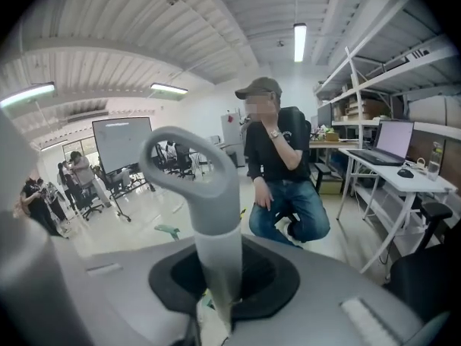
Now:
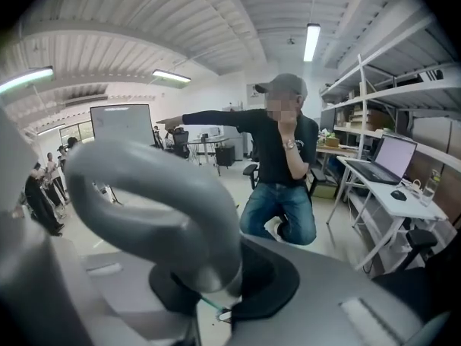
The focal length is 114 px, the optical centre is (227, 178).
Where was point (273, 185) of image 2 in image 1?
[280, 181]
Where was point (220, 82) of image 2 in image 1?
[216, 91]
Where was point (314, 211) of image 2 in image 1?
[324, 204]
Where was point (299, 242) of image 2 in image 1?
[313, 236]
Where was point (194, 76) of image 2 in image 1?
[191, 87]
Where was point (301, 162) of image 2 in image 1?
moved
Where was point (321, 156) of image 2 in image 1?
[323, 153]
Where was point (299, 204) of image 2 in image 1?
[309, 197]
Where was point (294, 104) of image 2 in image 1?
moved
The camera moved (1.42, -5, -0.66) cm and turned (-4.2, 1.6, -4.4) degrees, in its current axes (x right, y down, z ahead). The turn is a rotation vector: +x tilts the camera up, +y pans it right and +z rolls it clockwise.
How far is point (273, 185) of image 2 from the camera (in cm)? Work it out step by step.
Same point in image 1: (280, 181)
Lens distortion: small
Without the rotation = (280, 181) rotated by (4.2, -1.6, 4.4) degrees = (276, 177)
Disparity in y = 177 - 185 = -8 px, too small to triangulate
Estimated depth: about 77.2 cm
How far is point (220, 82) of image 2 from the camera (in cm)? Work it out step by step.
Same point in image 1: (216, 91)
Lens distortion: too large to triangulate
Estimated depth: about 300.6 cm
